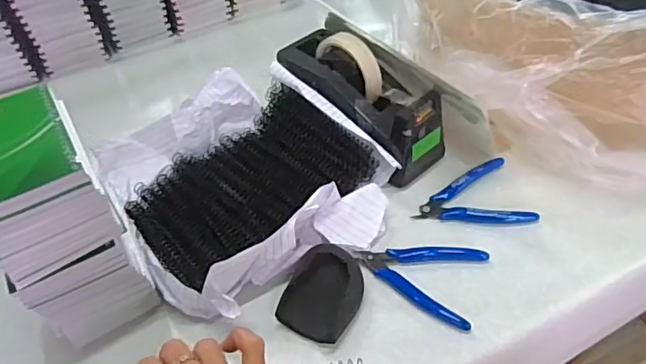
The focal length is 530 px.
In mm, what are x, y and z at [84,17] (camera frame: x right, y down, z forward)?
(-329, -227, 727)

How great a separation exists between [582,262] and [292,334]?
10.81 inches

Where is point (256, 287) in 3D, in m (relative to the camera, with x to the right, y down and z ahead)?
(-0.062, 0.098, 0.488)

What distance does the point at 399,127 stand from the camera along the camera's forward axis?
0.528 metres

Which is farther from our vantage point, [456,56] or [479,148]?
[479,148]

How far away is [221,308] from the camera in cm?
44.4

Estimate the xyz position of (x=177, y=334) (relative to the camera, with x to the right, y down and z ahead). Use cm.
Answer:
(-13.1, 13.7, 47.5)

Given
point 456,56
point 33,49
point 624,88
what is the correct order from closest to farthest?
point 624,88
point 456,56
point 33,49

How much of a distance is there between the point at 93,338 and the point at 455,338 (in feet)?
1.030

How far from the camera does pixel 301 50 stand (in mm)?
612

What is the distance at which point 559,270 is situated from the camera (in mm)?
484

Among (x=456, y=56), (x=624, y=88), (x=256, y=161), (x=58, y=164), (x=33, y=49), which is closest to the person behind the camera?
(x=58, y=164)

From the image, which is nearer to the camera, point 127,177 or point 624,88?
point 624,88

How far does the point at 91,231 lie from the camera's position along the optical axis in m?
0.398

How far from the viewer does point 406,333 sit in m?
0.457

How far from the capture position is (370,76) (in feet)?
1.838

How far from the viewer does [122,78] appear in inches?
29.31

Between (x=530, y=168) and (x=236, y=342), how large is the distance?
0.378m

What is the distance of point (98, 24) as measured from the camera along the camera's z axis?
2.442 ft

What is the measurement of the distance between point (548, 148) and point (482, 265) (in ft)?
0.502

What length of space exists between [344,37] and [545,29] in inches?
7.85

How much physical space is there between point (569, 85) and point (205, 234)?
1.216 ft
